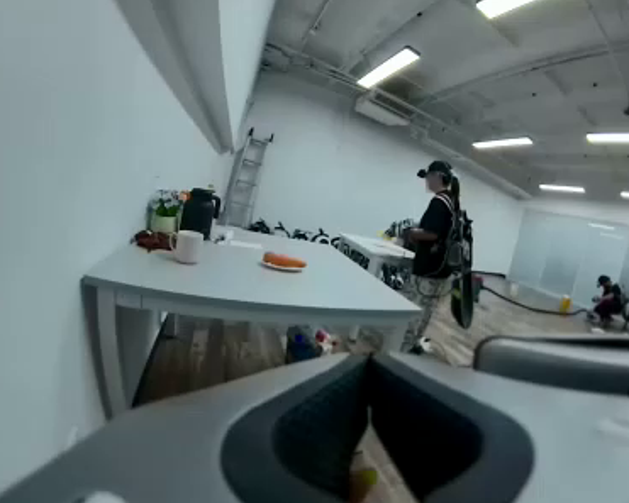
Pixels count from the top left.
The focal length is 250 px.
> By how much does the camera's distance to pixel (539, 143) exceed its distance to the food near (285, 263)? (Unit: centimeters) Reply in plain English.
My estimate is 247 centimetres.
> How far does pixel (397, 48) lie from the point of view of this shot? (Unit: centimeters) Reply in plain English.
Somewhere near 218 centimetres.
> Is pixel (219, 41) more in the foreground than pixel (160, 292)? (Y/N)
N
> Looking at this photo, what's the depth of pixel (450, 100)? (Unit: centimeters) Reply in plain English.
Roughly 308 centimetres.
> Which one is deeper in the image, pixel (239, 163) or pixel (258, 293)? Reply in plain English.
The farther one is pixel (239, 163).
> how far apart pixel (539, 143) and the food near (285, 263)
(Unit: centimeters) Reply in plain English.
Approximately 522 centimetres.
